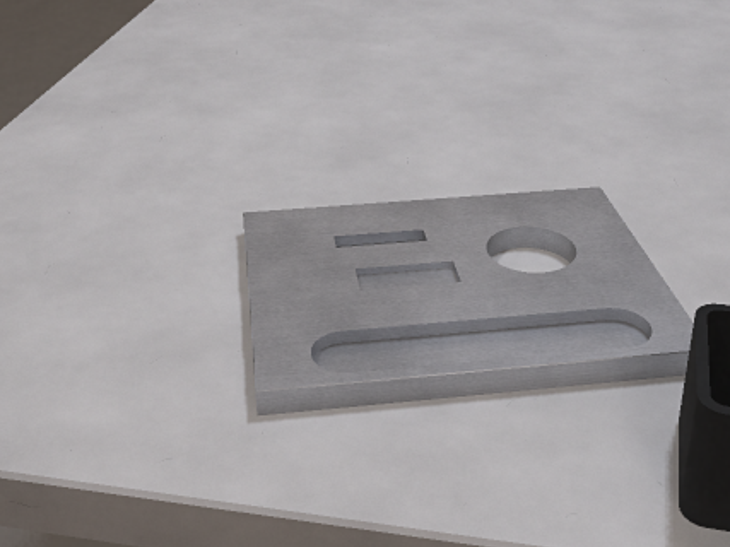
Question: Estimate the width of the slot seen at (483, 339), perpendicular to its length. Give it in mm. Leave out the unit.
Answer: 31

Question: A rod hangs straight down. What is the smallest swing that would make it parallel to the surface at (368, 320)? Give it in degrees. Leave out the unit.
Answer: 88

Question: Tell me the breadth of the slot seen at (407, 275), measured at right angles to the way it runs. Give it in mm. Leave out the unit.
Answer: 19

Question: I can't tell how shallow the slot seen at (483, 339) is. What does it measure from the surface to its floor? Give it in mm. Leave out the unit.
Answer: 7

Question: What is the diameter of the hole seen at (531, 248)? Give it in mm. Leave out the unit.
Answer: 45

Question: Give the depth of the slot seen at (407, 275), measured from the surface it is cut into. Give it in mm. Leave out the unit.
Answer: 4

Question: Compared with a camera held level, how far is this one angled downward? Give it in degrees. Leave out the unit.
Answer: 32

